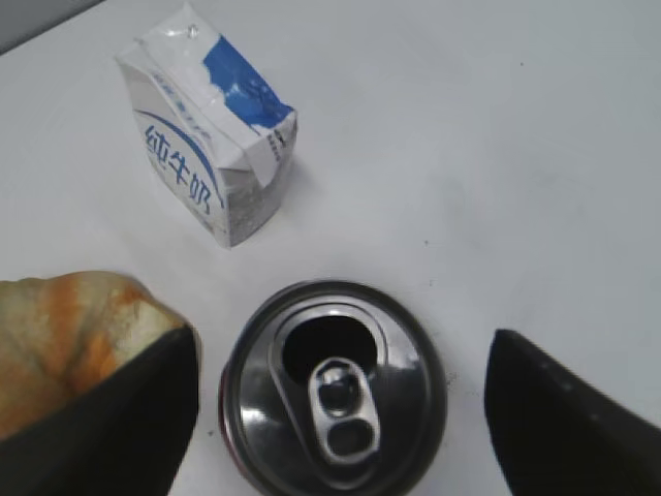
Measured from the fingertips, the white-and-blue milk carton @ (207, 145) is 10 cm away.
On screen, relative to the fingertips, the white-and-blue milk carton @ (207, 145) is higher.
